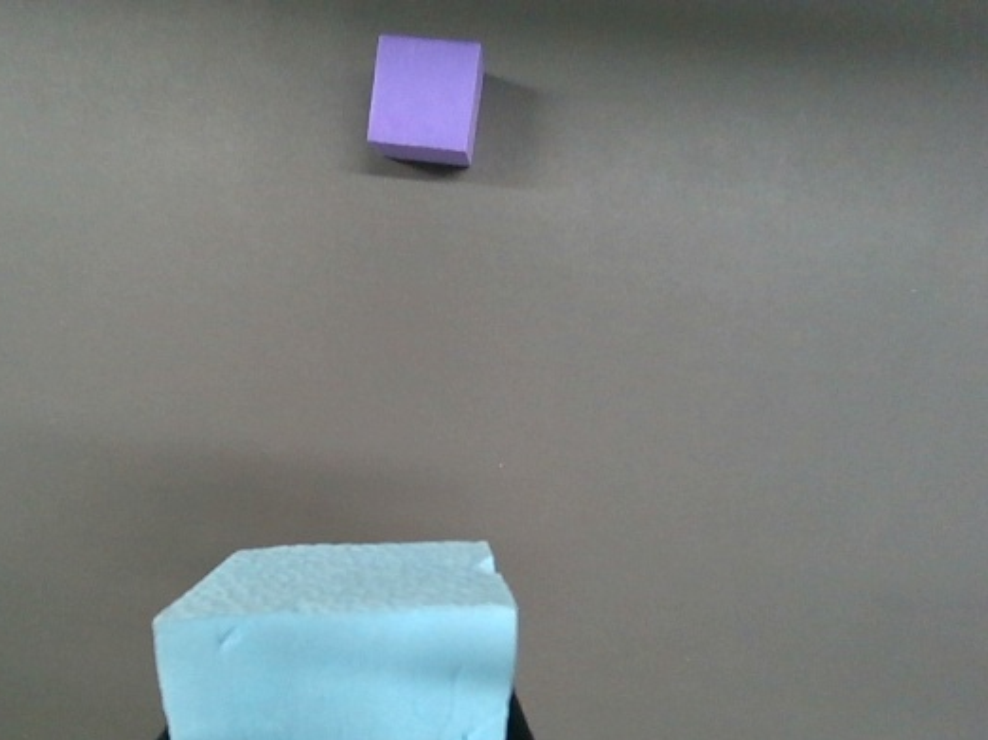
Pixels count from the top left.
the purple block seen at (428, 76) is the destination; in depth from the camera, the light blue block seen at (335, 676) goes farther
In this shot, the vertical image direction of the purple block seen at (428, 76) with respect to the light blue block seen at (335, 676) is up.
